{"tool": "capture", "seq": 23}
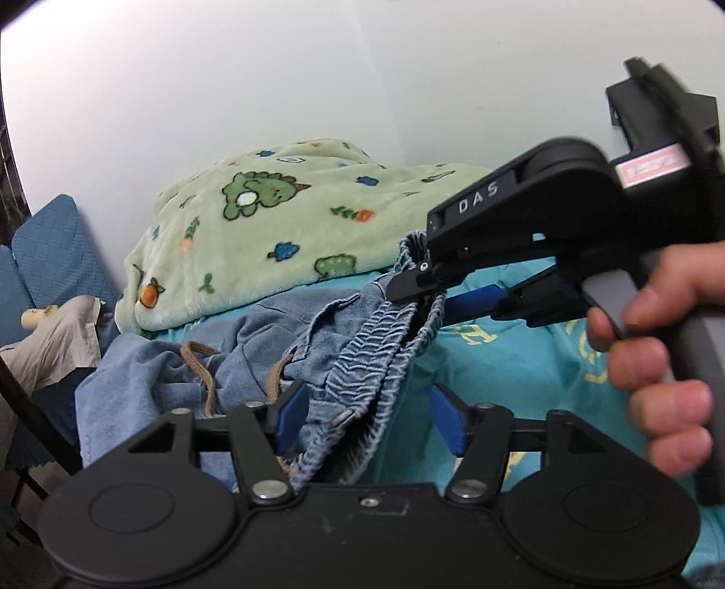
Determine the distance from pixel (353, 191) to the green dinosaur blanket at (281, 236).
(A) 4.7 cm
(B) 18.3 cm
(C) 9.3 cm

(B)

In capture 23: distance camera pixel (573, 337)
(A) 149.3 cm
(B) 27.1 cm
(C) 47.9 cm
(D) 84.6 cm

(B)

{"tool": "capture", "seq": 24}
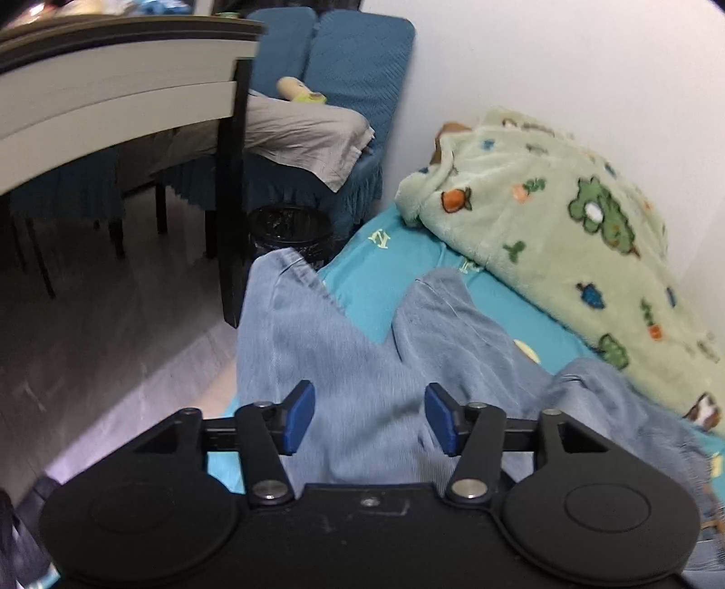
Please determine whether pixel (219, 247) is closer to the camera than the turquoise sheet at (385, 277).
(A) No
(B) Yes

(A)

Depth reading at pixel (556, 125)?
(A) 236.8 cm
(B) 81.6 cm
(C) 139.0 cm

(B)

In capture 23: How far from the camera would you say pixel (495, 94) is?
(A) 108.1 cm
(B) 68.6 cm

(B)

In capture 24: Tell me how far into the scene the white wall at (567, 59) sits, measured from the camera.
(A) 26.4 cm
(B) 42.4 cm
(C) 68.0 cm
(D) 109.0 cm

(C)

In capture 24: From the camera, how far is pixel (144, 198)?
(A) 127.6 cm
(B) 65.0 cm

(A)

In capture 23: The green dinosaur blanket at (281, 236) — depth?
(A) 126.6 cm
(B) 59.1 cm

(B)

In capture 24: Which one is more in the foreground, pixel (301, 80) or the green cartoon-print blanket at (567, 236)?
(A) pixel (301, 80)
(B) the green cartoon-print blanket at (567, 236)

(B)

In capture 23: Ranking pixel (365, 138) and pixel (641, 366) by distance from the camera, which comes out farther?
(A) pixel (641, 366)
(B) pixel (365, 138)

(B)

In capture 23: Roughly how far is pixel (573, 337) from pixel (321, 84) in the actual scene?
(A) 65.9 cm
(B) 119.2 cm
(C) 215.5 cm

(B)

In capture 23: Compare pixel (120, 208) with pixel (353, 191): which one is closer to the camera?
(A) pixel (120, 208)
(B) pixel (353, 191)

(B)

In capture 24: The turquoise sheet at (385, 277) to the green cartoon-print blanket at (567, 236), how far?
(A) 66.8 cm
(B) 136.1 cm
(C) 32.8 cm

(C)

